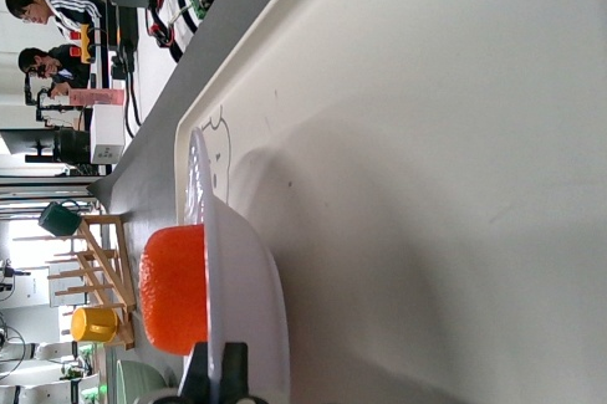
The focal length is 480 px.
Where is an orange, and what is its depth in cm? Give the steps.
Pixel: (173, 256)
Edges: (171, 227), (174, 353)
Apparent size = √((174 − 171)² + (353 − 227)²) = 126 px
Physical size ≈ 5.7 cm
Depth = focal length × physical size / apparent size = 480 × 5.7 / 126 = 21.7 cm
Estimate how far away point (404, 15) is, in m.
0.149
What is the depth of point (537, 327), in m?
0.109
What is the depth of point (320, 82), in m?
0.199
